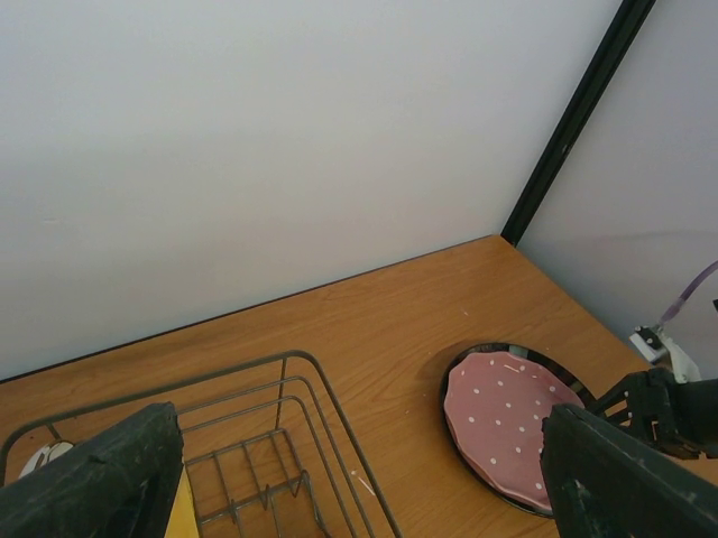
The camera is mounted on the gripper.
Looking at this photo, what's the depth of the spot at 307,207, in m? 0.552 metres
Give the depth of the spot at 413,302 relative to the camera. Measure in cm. 67.3 centimetres
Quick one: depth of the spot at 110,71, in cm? 34.2 centimetres
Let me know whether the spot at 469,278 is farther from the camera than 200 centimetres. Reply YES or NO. NO
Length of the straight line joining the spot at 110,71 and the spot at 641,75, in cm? 68.4 centimetres
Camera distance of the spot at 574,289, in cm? 79.9 centimetres
